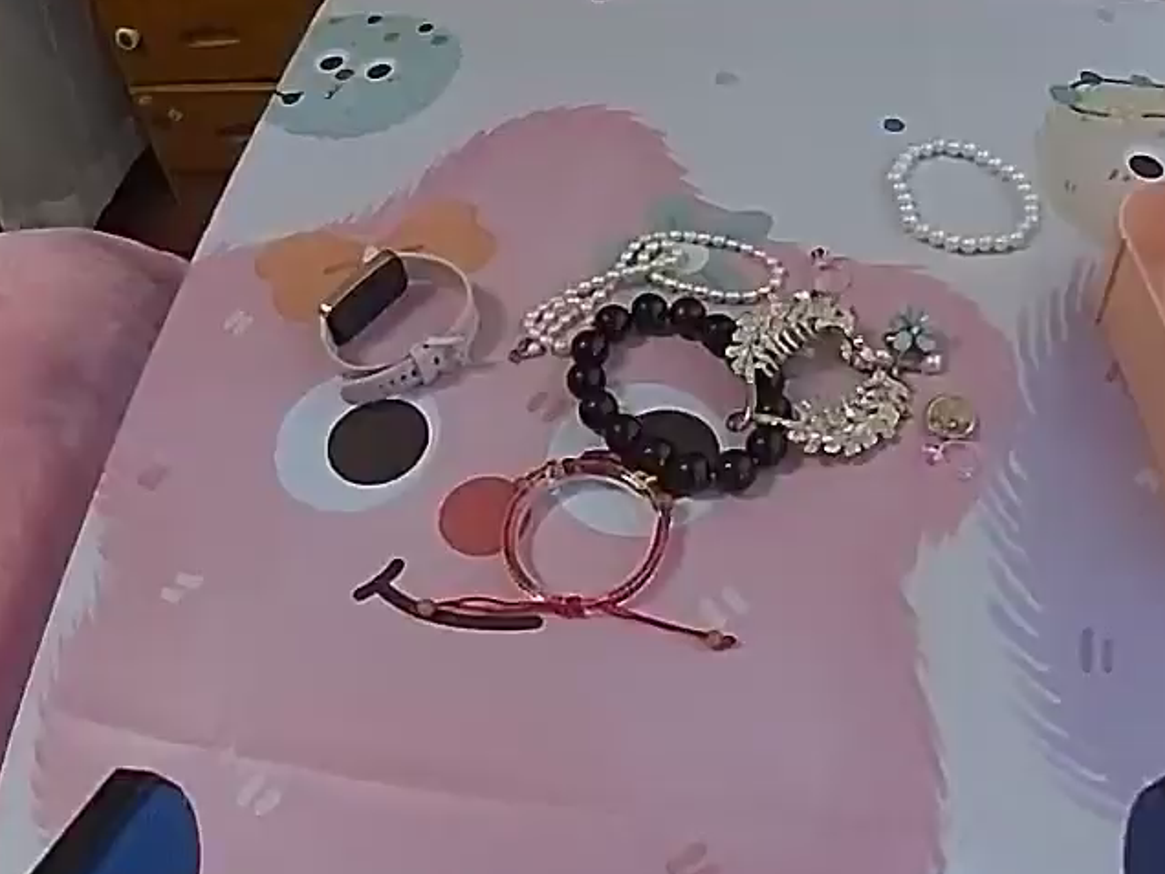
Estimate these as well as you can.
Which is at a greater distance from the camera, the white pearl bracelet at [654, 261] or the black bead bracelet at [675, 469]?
the white pearl bracelet
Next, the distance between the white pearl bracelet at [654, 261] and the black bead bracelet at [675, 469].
11.8 cm
